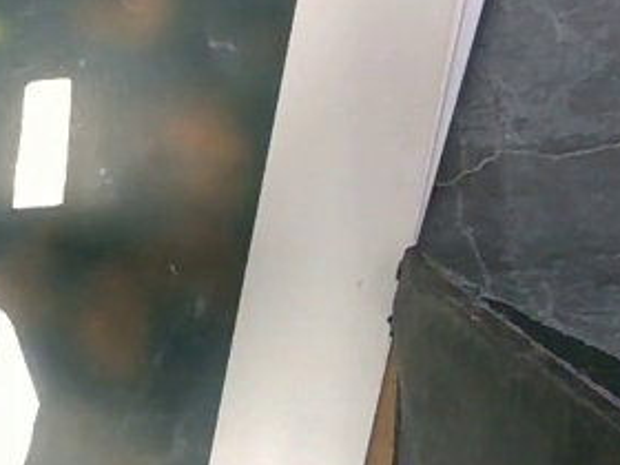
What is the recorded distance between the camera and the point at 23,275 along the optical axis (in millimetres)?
167

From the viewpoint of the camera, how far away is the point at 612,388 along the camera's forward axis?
99 mm

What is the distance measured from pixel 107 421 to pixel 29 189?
0.044 metres

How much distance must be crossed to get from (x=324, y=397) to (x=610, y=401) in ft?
0.239

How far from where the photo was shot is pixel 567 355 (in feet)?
0.357

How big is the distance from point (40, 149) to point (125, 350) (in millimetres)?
38

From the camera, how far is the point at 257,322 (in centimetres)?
16.3

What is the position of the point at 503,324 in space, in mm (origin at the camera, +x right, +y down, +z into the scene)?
(21, 10, 117)

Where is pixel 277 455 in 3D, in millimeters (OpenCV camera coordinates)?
(-6, 37, 166)

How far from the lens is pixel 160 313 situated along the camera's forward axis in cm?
16.4

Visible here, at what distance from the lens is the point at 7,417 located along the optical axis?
0.563 ft

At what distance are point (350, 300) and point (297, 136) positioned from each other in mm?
28

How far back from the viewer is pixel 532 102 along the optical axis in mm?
153

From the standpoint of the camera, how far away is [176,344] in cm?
16.5

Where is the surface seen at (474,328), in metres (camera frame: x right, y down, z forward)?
(0.019, 0.011, 0.120)

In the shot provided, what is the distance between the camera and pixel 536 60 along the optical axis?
0.498ft

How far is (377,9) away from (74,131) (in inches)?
2.16

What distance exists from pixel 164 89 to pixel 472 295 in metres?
0.062
